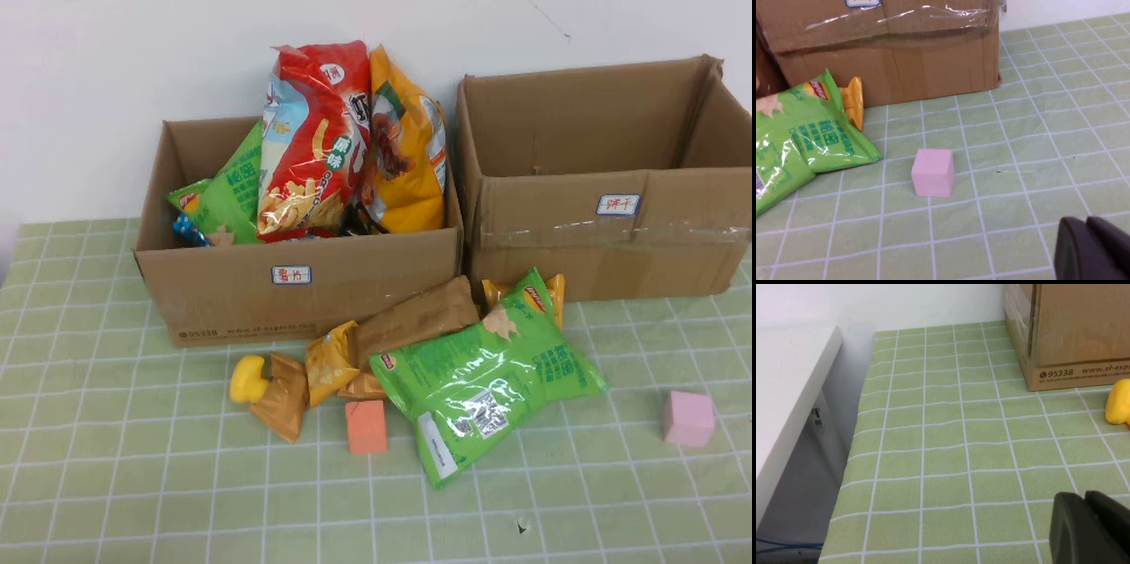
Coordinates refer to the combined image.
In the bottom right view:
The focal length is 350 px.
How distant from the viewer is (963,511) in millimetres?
318

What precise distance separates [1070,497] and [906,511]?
237 mm

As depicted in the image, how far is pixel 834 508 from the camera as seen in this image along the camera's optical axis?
334 mm

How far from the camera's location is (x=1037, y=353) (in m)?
0.404

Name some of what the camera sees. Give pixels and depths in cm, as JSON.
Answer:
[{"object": "white shelf", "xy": [791, 389], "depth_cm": 46.4}]

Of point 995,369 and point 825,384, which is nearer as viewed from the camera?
point 995,369

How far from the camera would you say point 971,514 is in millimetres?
316

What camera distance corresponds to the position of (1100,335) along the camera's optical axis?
0.388m

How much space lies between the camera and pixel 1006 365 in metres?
0.499

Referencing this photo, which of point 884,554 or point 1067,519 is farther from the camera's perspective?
point 884,554

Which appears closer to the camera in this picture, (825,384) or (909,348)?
(909,348)

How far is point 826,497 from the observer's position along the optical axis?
29.51 inches

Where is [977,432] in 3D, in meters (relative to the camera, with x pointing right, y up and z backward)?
(0.042, -0.005, -0.396)

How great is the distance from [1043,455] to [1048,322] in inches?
5.58

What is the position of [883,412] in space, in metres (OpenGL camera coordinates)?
(-0.072, 0.021, -0.442)

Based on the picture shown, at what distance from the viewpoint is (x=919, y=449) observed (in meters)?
0.384

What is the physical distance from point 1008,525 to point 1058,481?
7.0cm

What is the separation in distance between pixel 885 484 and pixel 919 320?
348 mm
